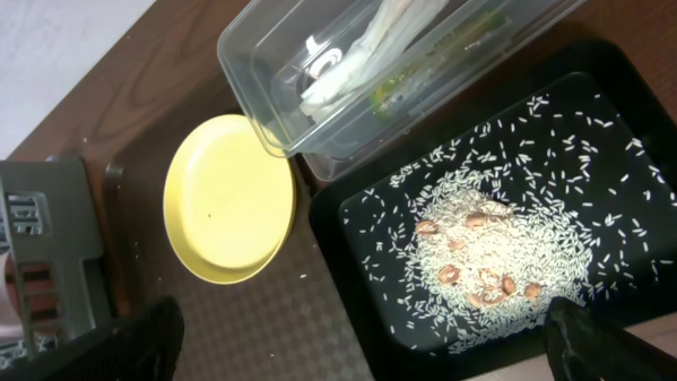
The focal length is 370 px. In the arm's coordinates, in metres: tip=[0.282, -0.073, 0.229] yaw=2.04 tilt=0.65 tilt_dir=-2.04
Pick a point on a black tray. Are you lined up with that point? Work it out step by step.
Black tray: at (589, 70)
Where the gripper would land if lowered vertically: (473, 257)
Gap right in the image ≈ 0.088 m
Gap up in the image ≈ 0.146 m
Image right, in the arm's axes = (cos(yaw), sin(yaw)) = (cos(2.04), sin(2.04)) = (-0.452, 0.892)
Image up, in the arm's axes = (-sin(yaw), cos(yaw)) = (-0.892, -0.452)
Move = gap right · image right + gap up · image up = 0.088 · (-0.452, 0.892) + 0.146 · (-0.892, -0.452) = (-0.170, 0.013) m
Goal = tip + move = (0.282, -0.073) + (-0.170, 0.013) = (0.112, -0.060) m
Distance to move = √((-0.170)² + 0.013²) = 0.170 m
Lined up (within 0.02 m)? 0.170 ≥ 0.02, so no
